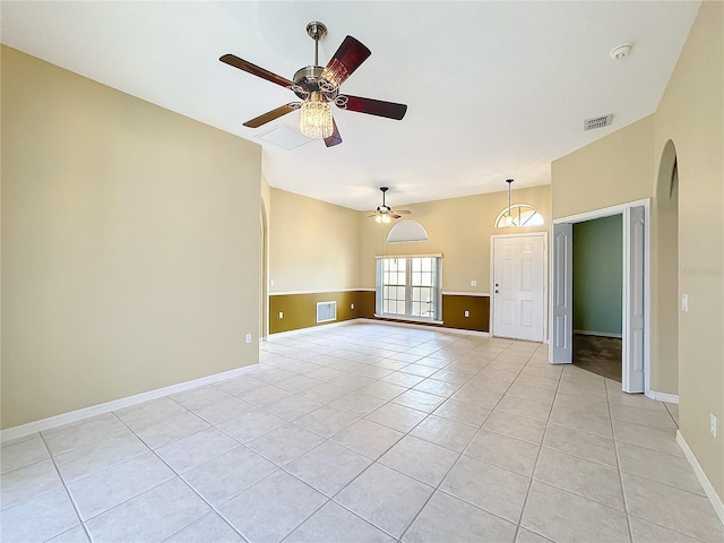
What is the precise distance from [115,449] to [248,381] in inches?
61.1

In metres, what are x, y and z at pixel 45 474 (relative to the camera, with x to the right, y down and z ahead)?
(-2.09, 1.34, 2.06)

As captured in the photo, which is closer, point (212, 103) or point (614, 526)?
point (614, 526)

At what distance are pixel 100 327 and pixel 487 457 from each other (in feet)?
11.6

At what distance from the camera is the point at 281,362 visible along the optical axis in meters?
4.66

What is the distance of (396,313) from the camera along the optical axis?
26.7ft

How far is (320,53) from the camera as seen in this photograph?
241 centimetres

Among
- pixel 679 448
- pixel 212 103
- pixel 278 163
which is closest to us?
pixel 679 448

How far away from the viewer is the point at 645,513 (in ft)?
5.73

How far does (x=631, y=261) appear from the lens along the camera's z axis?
11.4 ft

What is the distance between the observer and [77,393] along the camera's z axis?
2.81m

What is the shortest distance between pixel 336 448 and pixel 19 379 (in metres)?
2.62

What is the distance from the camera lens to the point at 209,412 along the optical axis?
117 inches

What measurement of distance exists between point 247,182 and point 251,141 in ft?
1.80

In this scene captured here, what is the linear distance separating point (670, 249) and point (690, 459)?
207 cm

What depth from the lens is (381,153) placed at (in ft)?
14.6

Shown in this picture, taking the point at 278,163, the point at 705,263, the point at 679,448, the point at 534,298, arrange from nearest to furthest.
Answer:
1. the point at 705,263
2. the point at 679,448
3. the point at 278,163
4. the point at 534,298

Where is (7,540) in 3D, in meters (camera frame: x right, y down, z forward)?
(-1.74, 1.32, 1.53)

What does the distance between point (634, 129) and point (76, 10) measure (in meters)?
5.18

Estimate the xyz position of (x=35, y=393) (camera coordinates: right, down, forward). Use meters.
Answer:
(-2.72, 1.01, 2.60)

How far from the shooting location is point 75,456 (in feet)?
7.44

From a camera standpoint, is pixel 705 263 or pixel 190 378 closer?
pixel 705 263
